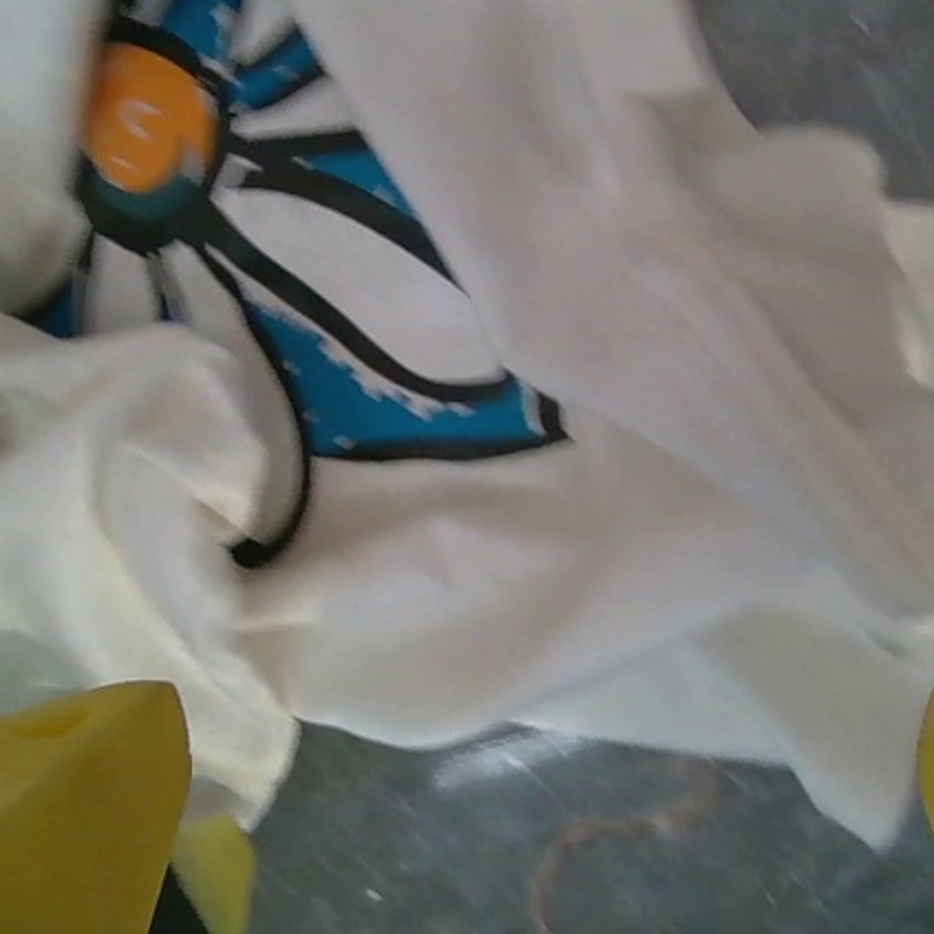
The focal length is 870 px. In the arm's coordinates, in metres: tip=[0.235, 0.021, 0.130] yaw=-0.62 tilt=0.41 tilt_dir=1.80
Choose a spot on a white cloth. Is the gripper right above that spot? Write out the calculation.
White cloth: pixel (784, 358)
Spot straight below the gripper: (674, 516)
Error right in the image ≈ 0.020 m
Error up in the image ≈ 0.035 m
Image right, in the arm's axes = (cos(yaw), sin(yaw)) = (cos(-0.62), sin(-0.62)) = (0.814, -0.581)
Image up, in the arm's axes = (-sin(yaw), cos(yaw)) = (0.581, 0.814)
Move = error right * image right + error up * image up = 0.020 * (0.814, -0.581) + 0.035 * (0.581, 0.814) = (0.037, 0.017) m
Target = tip + move = (0.235, 0.021) + (0.037, 0.017) = (0.272, 0.038) m
Length of the move = sqrt(0.037^2 + 0.017^2) = 0.041 m
Lined up (within 0.02 m)? 0.041 >= 0.02, so no
